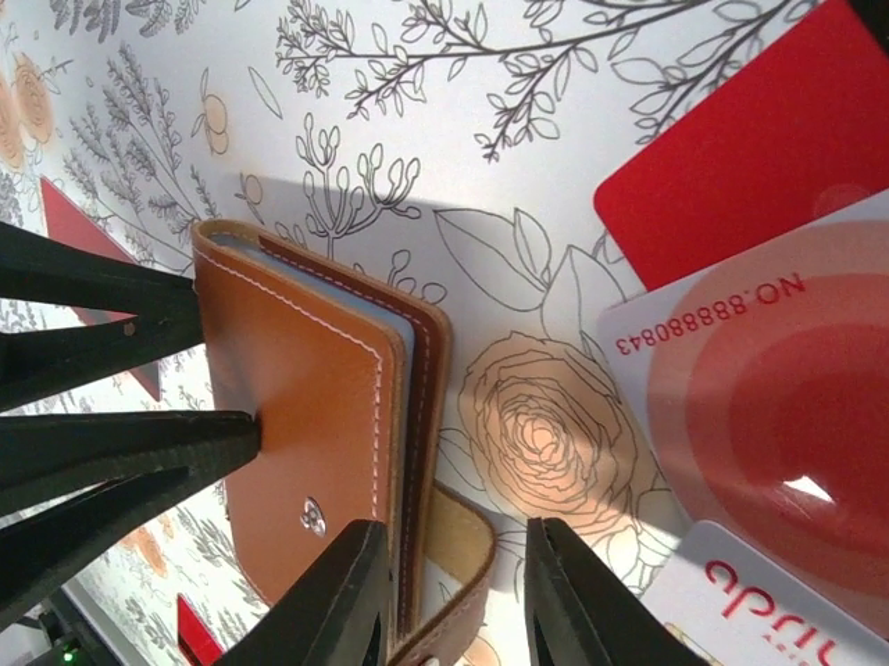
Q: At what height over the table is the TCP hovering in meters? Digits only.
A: 0.022
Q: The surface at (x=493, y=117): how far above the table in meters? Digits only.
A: 0.000
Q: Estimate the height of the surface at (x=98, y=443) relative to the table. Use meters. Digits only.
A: 0.049
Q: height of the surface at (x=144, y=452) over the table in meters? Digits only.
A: 0.042
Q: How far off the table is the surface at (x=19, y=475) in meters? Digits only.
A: 0.062
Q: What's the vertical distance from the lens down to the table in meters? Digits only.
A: 0.081
